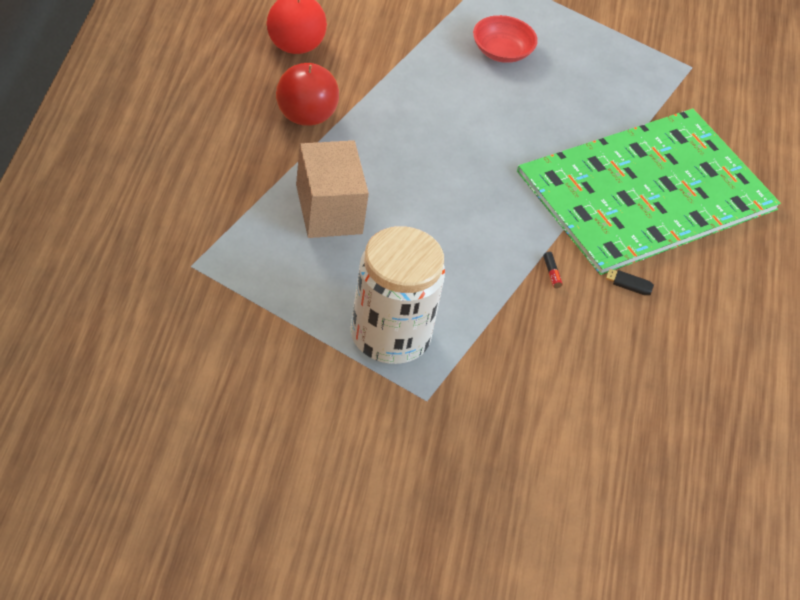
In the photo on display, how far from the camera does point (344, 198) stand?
5.207 feet

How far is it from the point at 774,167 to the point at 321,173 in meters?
0.553

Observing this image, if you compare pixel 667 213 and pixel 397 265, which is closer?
pixel 397 265

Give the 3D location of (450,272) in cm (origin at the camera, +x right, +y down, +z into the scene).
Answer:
(5.4, -2.9, 161.6)

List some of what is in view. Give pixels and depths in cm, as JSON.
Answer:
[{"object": "plug", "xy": [630, 282], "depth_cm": 162.5}, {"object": "box", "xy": [331, 189], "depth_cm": 158.5}]

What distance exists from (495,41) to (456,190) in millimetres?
263

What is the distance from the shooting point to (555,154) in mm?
1738

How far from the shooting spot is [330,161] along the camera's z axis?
1.611 m

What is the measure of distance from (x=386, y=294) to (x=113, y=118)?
44.9 cm

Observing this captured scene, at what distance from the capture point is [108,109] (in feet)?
5.628

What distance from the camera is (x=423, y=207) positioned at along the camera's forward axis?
167.4 centimetres

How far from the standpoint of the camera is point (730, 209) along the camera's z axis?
171.3 centimetres

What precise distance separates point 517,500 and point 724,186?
50.6cm

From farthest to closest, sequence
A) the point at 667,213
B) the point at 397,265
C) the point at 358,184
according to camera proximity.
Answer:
the point at 667,213 > the point at 358,184 > the point at 397,265

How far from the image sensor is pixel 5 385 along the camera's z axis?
145.5 centimetres

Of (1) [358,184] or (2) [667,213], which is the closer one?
(1) [358,184]

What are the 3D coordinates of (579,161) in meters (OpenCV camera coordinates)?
(0.204, -0.158, 1.735)

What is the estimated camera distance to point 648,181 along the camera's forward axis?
172.7 centimetres
